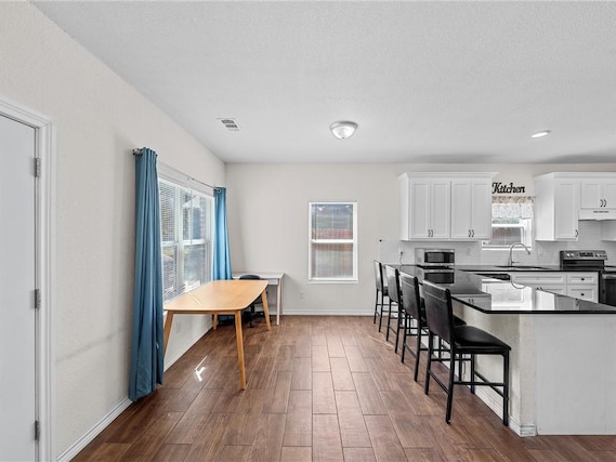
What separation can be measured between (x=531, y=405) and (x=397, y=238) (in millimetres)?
3626

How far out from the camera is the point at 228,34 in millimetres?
2061

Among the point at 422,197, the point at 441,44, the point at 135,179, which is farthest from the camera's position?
the point at 422,197

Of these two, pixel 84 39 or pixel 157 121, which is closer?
pixel 84 39

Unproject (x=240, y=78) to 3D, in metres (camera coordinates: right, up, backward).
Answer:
(-0.50, 1.14, -2.65)

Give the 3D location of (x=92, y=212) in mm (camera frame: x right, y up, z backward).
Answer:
(-1425, 122, -2360)

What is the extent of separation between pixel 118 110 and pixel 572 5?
9.55ft

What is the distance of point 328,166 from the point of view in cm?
589

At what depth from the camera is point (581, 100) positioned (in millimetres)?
3068

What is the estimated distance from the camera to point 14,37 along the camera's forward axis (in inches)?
68.6

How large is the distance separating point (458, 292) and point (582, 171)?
4440 mm

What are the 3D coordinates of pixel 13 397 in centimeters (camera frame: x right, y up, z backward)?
(-148, -84, -179)

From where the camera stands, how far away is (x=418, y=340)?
316 centimetres

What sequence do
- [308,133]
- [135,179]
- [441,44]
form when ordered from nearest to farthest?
[441,44]
[135,179]
[308,133]

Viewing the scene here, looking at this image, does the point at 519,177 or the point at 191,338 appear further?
the point at 519,177

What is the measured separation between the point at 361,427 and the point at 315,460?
0.48 metres

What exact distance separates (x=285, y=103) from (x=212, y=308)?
1.90 meters

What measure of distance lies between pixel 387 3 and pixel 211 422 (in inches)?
112

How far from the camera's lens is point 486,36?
2070 mm

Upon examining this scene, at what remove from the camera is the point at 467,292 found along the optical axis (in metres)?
2.92

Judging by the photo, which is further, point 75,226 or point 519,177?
point 519,177

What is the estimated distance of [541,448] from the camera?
224 centimetres

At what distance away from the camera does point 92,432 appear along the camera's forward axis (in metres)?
2.35
